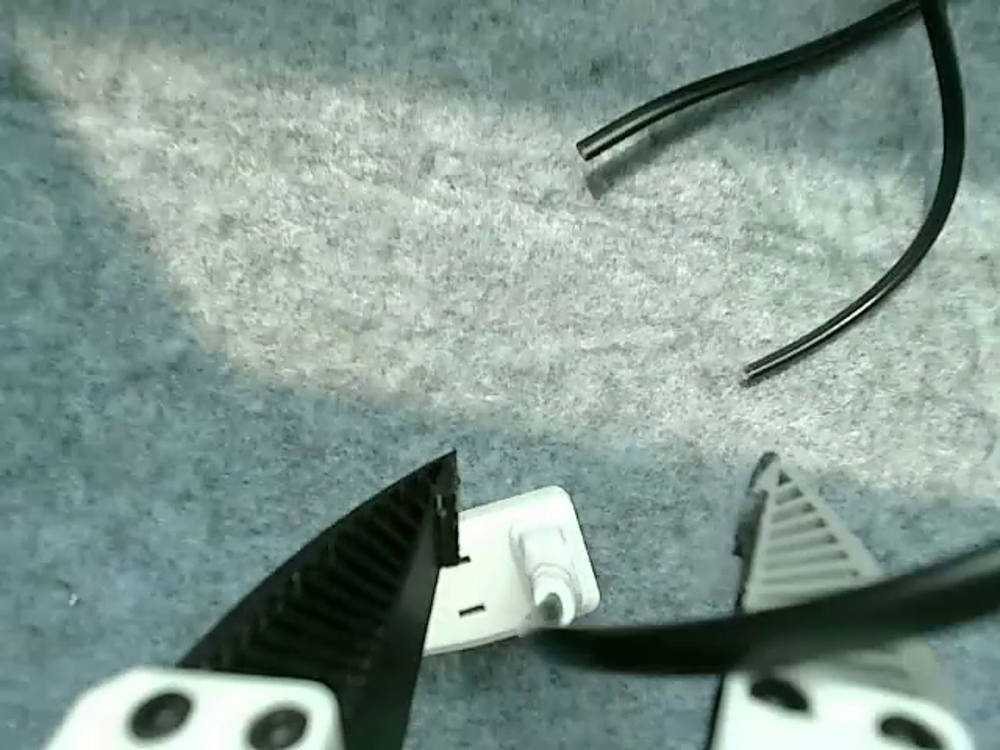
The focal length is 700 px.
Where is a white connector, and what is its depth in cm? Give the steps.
Pixel: (510, 572)
Opposite edges: (477, 506), (515, 635)
Apparent size = √((515 - 477)² + (635 - 506)²) = 134 px
Actual size ≈ 3.4 cm
Depth = focal length · actual size / apparent size = 700 · 3.4 / 134 = 17.8 cm
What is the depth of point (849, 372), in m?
0.183
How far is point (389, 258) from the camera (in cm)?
17.4
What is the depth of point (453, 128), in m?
0.171
